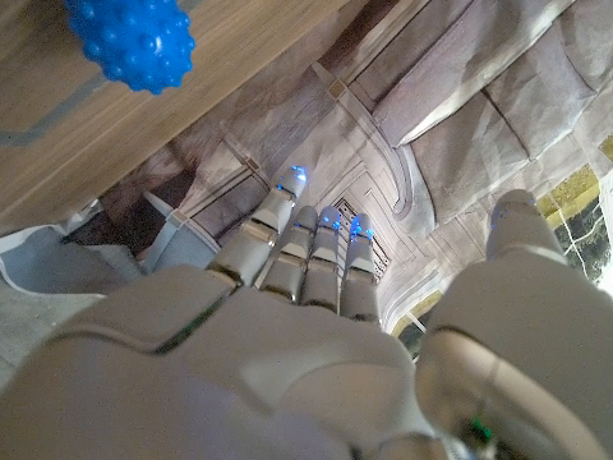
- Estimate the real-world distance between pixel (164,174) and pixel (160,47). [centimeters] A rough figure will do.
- 41 centimeters
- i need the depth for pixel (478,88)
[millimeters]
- 472 millimeters
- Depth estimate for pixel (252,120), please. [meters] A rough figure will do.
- 0.50 meters
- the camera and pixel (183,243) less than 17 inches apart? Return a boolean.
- false
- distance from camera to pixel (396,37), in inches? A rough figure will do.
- 17 inches
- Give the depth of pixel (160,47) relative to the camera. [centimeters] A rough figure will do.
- 18 centimeters
